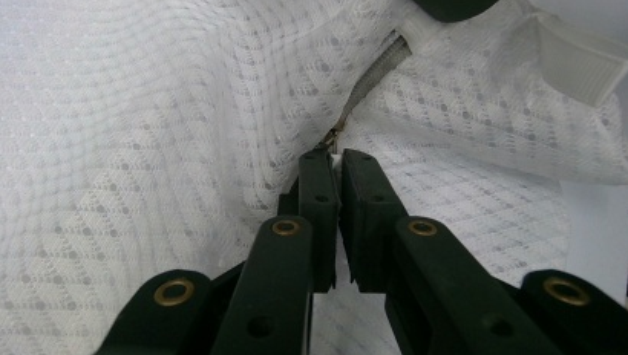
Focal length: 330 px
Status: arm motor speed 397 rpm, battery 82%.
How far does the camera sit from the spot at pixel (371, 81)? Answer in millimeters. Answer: approximately 105 mm
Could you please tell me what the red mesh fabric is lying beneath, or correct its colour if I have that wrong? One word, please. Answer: White
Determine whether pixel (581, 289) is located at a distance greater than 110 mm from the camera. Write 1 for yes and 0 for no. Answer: 0
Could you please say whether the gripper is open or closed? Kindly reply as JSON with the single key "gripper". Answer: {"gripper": "closed"}
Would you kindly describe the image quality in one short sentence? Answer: The image is evenly lit but slightly soft and grainy.
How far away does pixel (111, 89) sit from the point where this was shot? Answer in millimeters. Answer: approximately 129 mm
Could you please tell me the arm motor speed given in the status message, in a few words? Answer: 397 rpm
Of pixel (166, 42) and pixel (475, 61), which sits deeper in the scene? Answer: pixel (166, 42)
